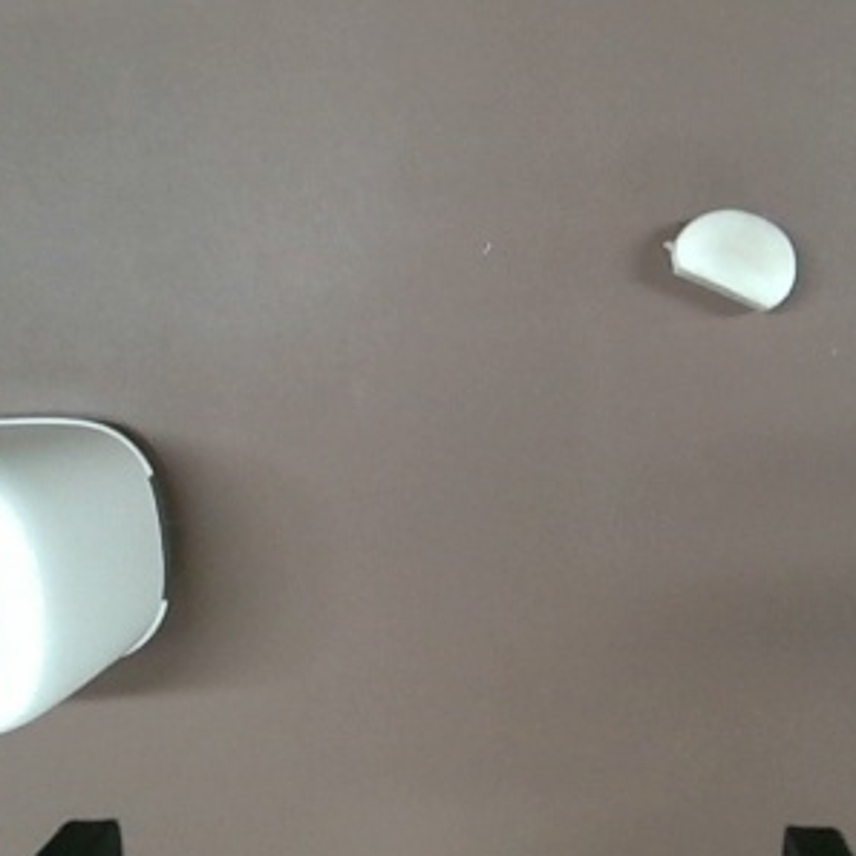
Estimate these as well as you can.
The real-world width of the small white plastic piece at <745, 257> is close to 6.3 cm.
